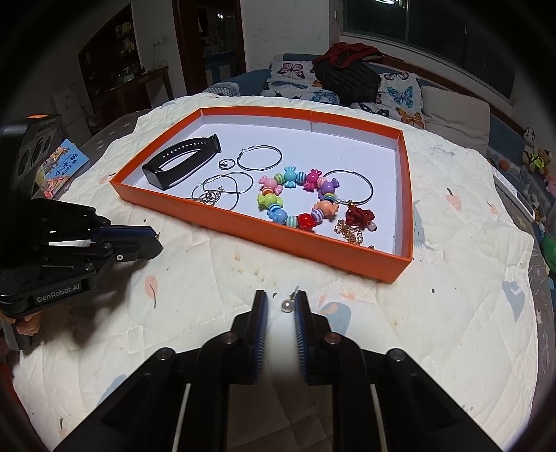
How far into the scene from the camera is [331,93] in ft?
3.877

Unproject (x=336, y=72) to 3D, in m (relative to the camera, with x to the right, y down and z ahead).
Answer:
(0.389, -1.125, 1.069)

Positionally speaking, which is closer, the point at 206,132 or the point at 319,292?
the point at 319,292

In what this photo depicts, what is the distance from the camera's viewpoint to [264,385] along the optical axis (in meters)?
0.093

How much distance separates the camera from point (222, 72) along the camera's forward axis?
2.433 metres

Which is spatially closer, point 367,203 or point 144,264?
point 144,264

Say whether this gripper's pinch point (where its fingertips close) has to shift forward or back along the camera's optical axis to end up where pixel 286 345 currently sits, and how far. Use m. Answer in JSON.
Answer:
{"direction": "back", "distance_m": 0.023}

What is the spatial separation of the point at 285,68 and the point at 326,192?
5.413ft

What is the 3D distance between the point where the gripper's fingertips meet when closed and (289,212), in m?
0.067

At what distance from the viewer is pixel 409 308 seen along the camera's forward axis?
0.112m

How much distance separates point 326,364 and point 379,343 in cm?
5.3

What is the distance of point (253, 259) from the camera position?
140 millimetres

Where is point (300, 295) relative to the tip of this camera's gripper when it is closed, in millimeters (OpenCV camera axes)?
(11, -6, -16)

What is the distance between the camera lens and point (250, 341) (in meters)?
0.076

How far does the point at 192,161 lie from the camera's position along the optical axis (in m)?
0.200

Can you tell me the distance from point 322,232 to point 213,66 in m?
3.355

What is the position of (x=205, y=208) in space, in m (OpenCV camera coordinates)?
(-0.049, -0.021, 0.136)

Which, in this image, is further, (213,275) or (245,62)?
(245,62)

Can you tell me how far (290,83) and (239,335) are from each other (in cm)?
162.9

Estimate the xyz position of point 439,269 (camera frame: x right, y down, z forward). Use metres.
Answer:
(0.121, 0.022, 0.126)

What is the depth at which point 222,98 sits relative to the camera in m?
0.359

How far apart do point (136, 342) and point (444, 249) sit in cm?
24.0

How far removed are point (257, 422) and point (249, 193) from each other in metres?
0.168

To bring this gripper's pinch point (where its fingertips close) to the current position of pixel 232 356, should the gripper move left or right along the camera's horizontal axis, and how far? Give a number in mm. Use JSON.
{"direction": "left", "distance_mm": 18}

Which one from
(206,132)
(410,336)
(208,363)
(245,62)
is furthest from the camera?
(245,62)

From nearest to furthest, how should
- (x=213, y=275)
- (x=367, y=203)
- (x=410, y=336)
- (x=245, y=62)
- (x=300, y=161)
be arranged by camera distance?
(x=410, y=336), (x=213, y=275), (x=367, y=203), (x=300, y=161), (x=245, y=62)

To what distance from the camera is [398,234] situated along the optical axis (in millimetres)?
136
